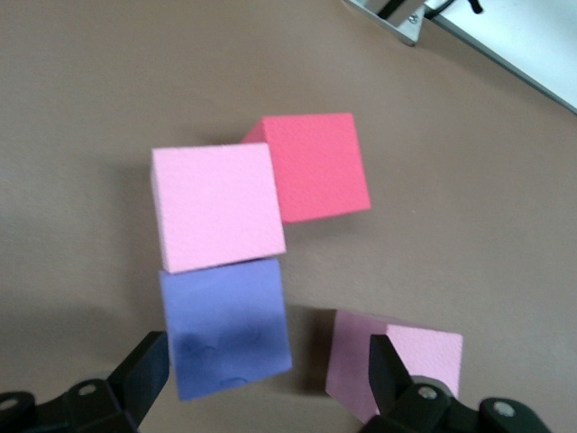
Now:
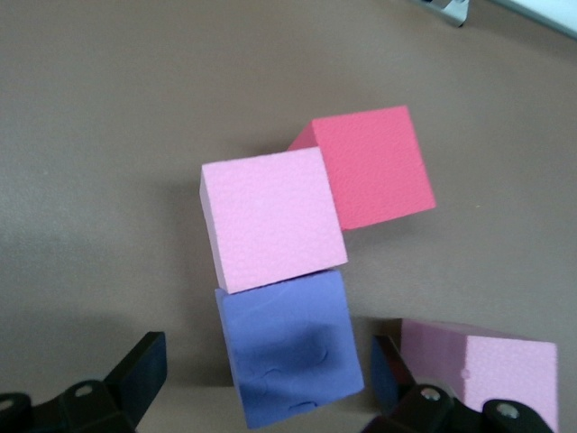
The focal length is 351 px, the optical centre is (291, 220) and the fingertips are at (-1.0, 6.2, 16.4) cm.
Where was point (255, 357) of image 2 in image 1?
[191, 334]
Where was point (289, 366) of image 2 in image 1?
[223, 345]
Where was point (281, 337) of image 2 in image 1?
[217, 317]
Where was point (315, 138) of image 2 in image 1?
[265, 135]
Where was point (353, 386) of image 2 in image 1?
[282, 365]
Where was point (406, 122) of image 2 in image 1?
[350, 128]
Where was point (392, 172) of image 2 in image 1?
[333, 173]
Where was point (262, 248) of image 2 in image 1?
[206, 233]
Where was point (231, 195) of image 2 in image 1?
[179, 181]
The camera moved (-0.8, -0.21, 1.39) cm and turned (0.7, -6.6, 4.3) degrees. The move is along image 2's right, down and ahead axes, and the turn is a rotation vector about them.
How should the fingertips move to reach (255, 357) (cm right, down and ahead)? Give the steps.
Same point in image 1: (191, 334)
Lens distortion: small
With the camera's turn undone = (191, 334) rotated by (-0.7, 6.6, -4.3) degrees = (242, 341)
Disparity in y = 341 - 357 = -16 px
Pixels from centre = 341 - 220 = 121 px
Depth = (focal length × move down - pixels from centre × move ahead) / disparity = (351 × (-0.21) - 121 × 1.39) / (-16) = (-73.71 - 168.19) / (-16) = -241.9 / (-16) = 15.1 cm
Right of the camera = (x - centre x) × depth / focal length = (255 - 291) × 15.1 / 351 = -1.5 cm
Down from the camera = (y - centre y) × depth / focal length = (357 - 220) × 15.1 / 351 = 5.9 cm
From the fingertips = (right, down, depth) - fingertips = (-1.5, 5.9, 15.1) - (-1.0, 6.2, 16.4) = (-0.5, -0.3, -1.3) cm
Between the fingers? yes
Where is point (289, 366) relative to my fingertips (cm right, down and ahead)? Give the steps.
Same point in image 1: (223, 345)
Lens distortion: small
With the camera's turn undone = (223, 345) rotated by (-0.7, 6.6, -4.3) degrees = (274, 351)
Disparity in x = 274 - 289 = -15 px
Pixels from centre = 274 - 291 = -17 px
Depth = (focal length × move right - pixels from centre × move ahead) / disparity = (351 × (-0.8) - (-17) × 1.39) / (-15) = (-280.8 - (-23.63)) / (-15) = -257.17 / (-15) = 17.1 cm
Right of the camera = (x - centre x) × depth / focal length = (289 - 291) × 17.1 / 351 = -0.1 cm
Down from the camera = (y - centre y) × depth / focal length = (366 - 220) × 17.1 / 351 = 7.1 cm
From the fingertips = (right, down, depth) - fingertips = (-0.1, 7.1, 17.1) - (-1.0, 6.2, 16.4) = (0.9, 0.9, 0.7) cm
Between the fingers? maybe
